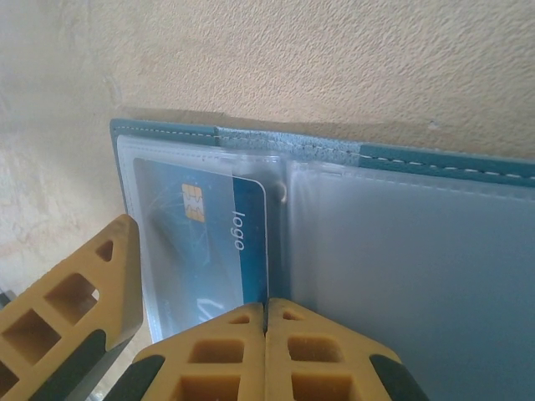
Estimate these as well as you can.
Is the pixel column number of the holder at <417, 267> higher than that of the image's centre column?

yes

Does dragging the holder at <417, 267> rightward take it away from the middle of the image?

yes

